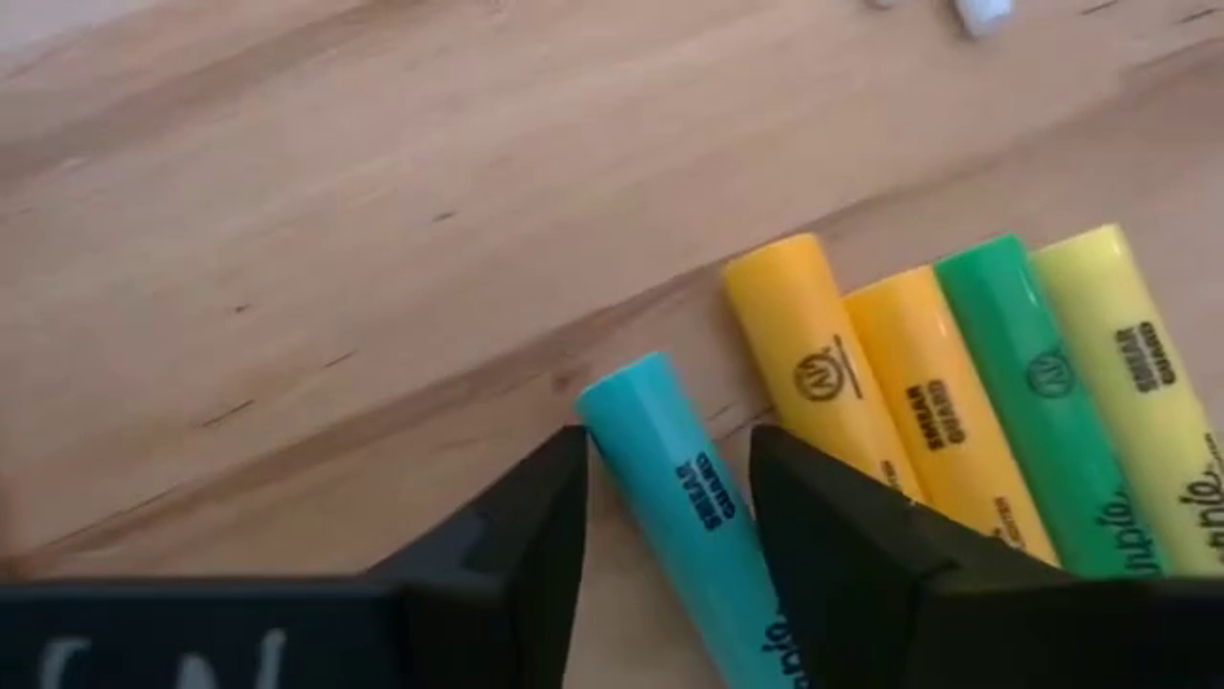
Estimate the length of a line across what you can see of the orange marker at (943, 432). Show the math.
True size ≈ 1.7 cm
Opposite edges: (905, 449), (993, 411)
Size in pixels = sqrt((993 - 905)^2 + (449 - 411)^2) = 96 px
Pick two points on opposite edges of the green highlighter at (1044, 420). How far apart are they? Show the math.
True size ≈ 1.6 cm
Opposite edges: (1007, 437), (1091, 399)
Size in pixels = sqrt((1091 - 1007)^2 + (437 - 399)^2) = 92 px
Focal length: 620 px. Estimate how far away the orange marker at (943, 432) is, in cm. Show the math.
Depth = focal length * true size / size in pixels = 620 * 1.7 / 96 = 11.0 cm
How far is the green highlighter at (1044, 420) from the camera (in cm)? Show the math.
Depth = focal length * true size / size in pixels = 620 * 1.6 / 92 = 10.8 cm
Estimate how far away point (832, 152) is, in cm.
13.1
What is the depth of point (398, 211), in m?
0.122
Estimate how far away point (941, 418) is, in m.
0.107
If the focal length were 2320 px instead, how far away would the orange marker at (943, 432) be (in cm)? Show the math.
Depth = focal length * true size / size in pixels = 2320 * 1.7 / 96 = 41.1 cm
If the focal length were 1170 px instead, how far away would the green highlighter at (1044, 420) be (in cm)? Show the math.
Depth = focal length * true size / size in pixels = 1170 * 1.6 / 92 = 20.3 cm
